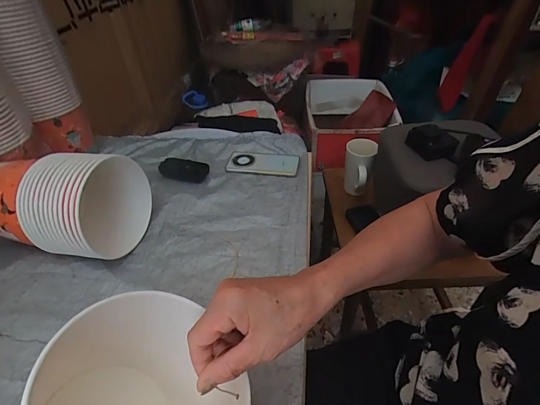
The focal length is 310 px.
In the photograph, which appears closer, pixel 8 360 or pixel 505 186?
pixel 505 186

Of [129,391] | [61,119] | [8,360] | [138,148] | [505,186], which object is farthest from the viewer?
[138,148]

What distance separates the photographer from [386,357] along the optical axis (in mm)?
396

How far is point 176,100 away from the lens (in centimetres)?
131.5

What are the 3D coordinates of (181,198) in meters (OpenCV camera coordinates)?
(-0.174, -0.007, 0.615)

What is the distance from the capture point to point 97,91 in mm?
1029

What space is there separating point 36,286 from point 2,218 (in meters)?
0.114

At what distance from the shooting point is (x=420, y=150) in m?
0.664

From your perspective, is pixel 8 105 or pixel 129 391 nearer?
pixel 129 391

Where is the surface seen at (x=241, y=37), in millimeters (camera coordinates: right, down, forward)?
(-122, -713, 1351)

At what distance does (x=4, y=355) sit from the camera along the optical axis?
1.315ft

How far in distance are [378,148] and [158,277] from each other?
616 mm

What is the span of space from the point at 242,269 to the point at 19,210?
1.059 feet

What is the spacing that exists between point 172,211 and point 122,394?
325mm

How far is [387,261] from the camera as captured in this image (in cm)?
33.4

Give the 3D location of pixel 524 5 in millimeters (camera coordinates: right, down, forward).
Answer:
(616, -477, 757)

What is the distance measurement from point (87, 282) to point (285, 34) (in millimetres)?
1324

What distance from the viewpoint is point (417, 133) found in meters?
0.675

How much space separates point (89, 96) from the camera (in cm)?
103.1

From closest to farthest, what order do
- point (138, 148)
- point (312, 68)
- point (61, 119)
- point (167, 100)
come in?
point (61, 119) → point (138, 148) → point (167, 100) → point (312, 68)

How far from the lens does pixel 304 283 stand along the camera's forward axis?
281mm

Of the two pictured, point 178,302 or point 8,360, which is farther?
point 8,360

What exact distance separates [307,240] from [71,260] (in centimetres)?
39.1
